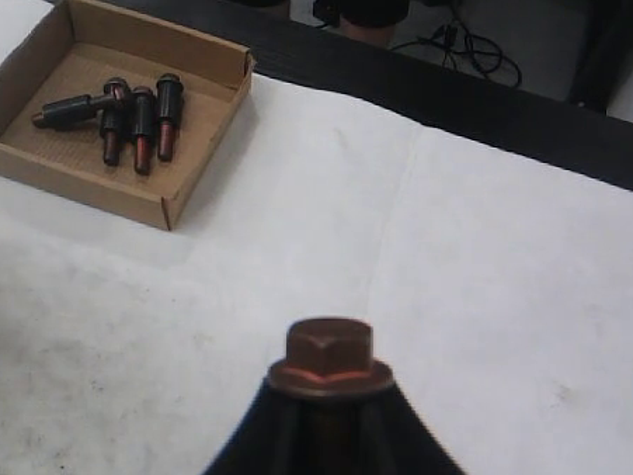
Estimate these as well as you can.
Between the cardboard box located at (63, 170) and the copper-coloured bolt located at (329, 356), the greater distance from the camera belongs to the cardboard box.
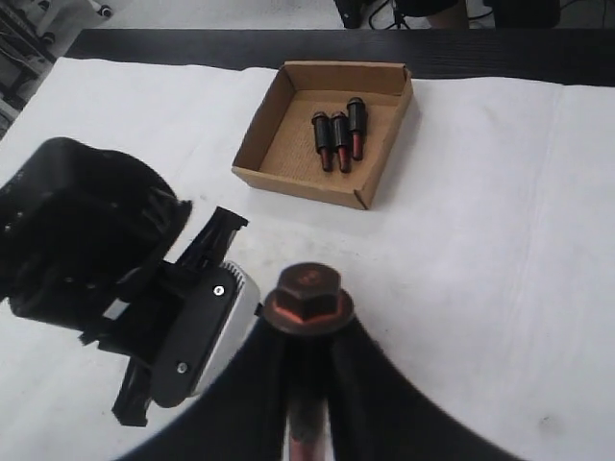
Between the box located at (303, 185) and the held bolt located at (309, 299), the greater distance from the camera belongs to the box.
